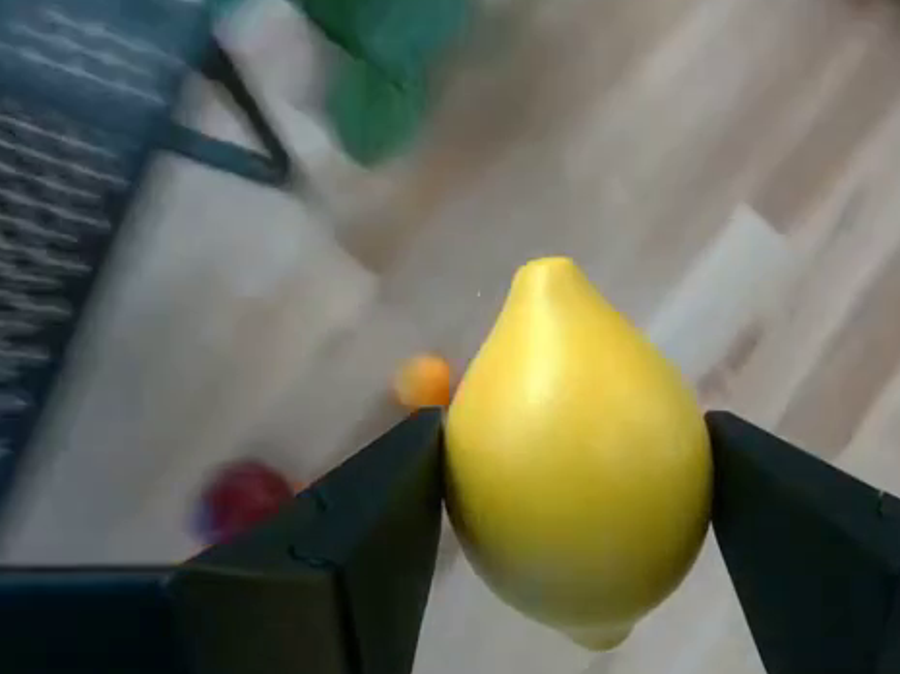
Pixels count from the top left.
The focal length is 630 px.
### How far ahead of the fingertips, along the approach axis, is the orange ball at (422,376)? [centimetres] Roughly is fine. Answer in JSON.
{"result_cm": 20}

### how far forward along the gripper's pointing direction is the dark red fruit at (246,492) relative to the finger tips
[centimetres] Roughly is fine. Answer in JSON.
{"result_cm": 15}

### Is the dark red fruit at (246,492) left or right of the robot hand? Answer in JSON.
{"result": "left"}

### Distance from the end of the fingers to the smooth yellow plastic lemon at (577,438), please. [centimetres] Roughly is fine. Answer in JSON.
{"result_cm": 3}

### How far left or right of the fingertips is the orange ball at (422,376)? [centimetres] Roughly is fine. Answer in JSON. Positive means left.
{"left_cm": 6}

